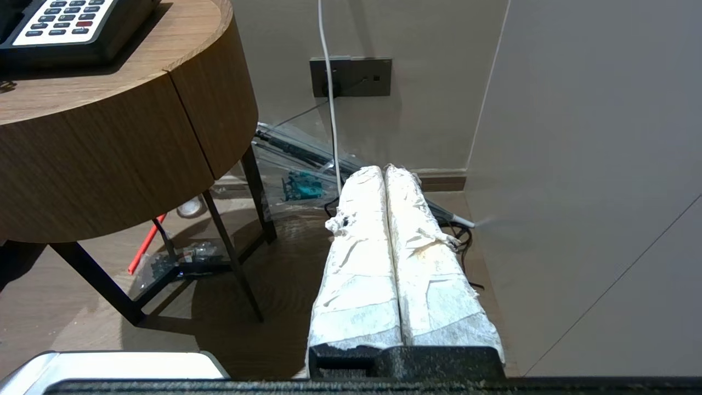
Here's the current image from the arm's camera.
Camera distance of the table near <109, 148>? Round it. 0.34m.
Camera distance of the keys near <60, 18>? Round it. 0.37m.
Camera distance of pixel <455, 105>? Round it. 0.82m.
Camera distance of pixel <114, 255>? Round it. 0.89m.
Camera distance of pixel <629, 348>? Round it. 0.38m.
Camera distance of pixel <522, 162>? Round it. 0.63m.
Tell me how far into the scene pixel <672, 277> sits, measured from the camera. Round it. 0.33m.
